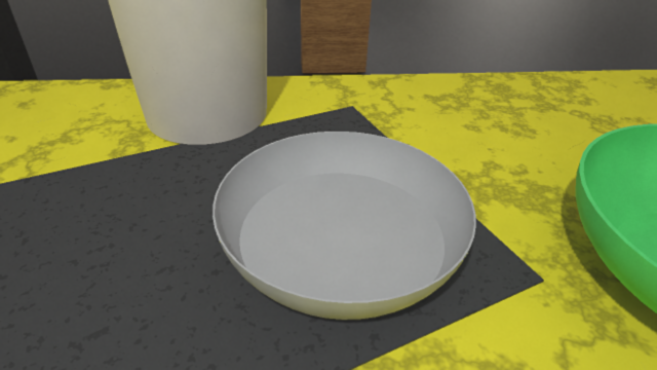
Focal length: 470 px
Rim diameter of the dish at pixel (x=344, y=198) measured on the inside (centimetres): 14.6 centimetres
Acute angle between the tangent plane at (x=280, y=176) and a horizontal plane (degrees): 58°
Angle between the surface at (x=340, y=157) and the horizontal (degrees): 62°
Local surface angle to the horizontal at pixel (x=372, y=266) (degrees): 0°
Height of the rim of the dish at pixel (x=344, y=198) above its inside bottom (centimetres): 2.7 centimetres
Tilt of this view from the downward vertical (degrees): 52°
